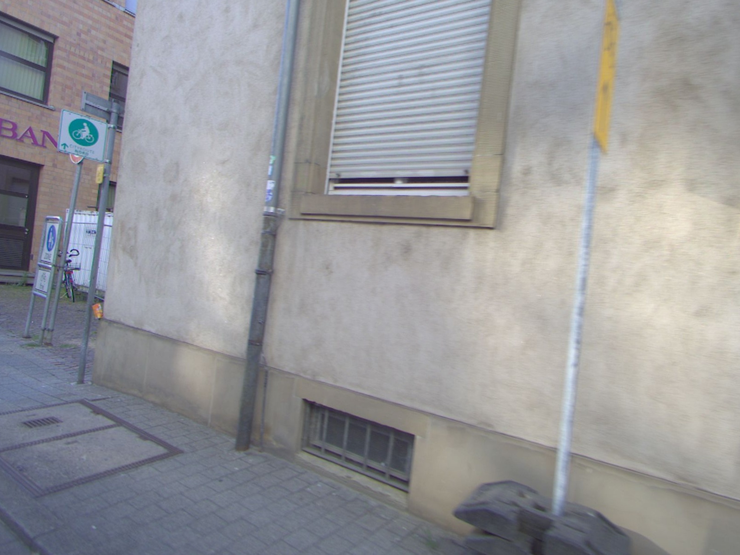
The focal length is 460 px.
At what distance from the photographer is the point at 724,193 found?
2.06 metres

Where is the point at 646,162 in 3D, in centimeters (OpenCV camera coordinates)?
(141, -56, 225)

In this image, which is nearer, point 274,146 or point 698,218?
point 698,218

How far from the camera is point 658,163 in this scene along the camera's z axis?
7.30 feet

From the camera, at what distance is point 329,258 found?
11.1 feet

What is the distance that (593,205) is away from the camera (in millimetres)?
2386

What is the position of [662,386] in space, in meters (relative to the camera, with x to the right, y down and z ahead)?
(1.43, 0.51, 2.13)

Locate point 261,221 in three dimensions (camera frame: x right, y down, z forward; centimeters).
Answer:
(-89, -44, 384)

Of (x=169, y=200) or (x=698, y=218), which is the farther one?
(x=169, y=200)

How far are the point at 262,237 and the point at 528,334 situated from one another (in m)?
2.11

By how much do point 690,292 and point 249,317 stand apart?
308 cm

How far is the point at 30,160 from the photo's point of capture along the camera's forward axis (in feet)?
46.7

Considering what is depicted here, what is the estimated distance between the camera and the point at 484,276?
2.70 m

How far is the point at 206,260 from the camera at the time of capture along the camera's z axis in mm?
4225

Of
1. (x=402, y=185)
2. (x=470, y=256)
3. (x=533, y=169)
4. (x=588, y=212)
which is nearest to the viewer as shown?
(x=588, y=212)

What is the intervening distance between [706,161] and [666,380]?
104cm

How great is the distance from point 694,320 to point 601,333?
421mm

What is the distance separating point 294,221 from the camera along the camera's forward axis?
141 inches

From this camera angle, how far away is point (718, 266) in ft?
6.74

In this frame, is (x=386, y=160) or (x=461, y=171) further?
(x=386, y=160)

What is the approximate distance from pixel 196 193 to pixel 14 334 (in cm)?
533

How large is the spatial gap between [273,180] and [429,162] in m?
1.23

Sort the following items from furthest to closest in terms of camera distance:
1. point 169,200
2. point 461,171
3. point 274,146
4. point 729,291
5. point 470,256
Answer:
point 169,200, point 274,146, point 461,171, point 470,256, point 729,291
